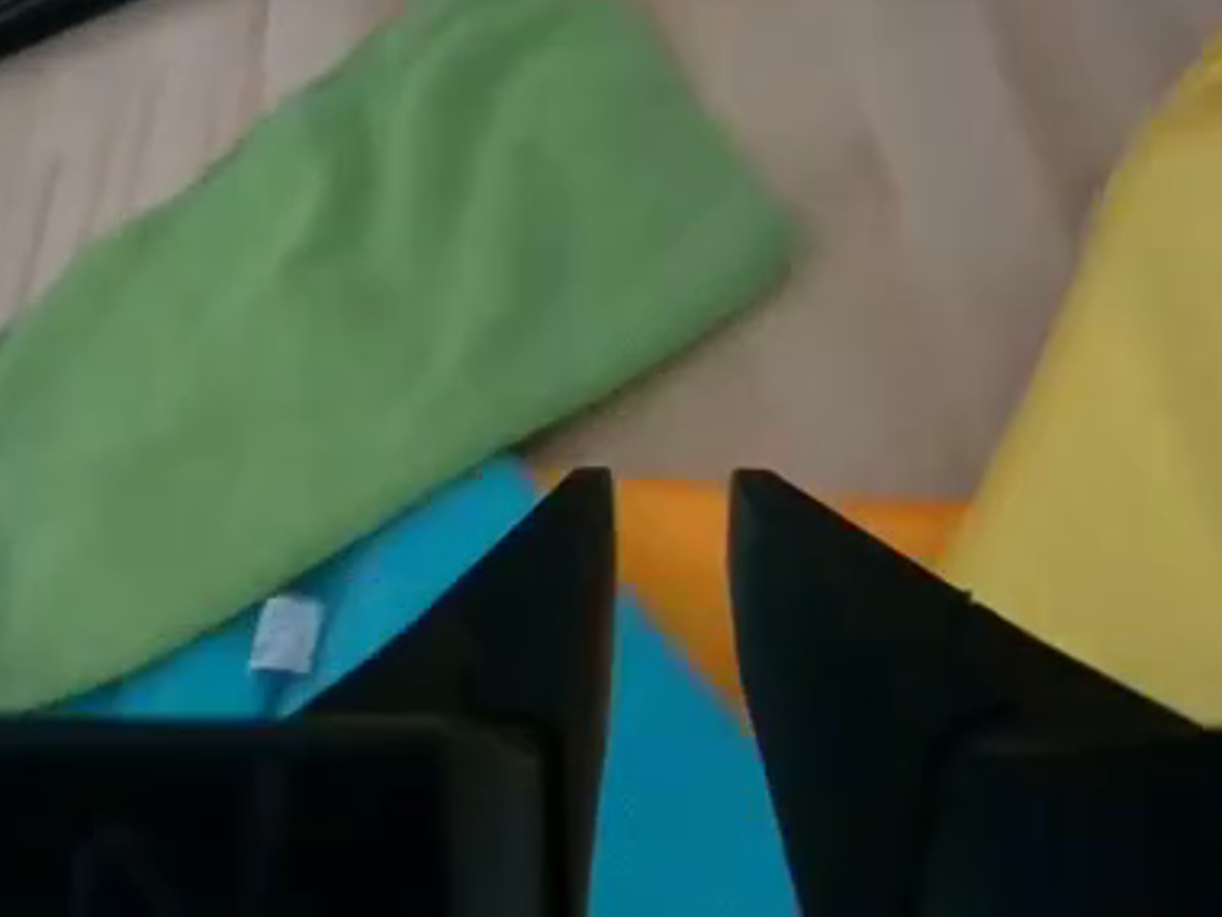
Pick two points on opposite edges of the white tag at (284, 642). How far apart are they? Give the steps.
Actual size: about 2.1 cm
Edges: (278, 670), (296, 595)
Size in the image = sqrt((296 - 278)^2 + (670 - 595)^2) = 77 px
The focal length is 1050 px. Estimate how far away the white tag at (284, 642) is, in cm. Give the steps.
Distance = focal length * actual size / size in the image = 1050 * 2.1 / 77 = 28.6 cm
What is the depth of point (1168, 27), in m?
0.30
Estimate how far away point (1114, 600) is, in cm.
22.6
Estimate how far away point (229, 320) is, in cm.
37.1
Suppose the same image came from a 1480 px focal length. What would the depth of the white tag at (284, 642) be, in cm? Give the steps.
Distance = focal length * actual size / size in the image = 1480 * 2.1 / 77 = 40.4 cm
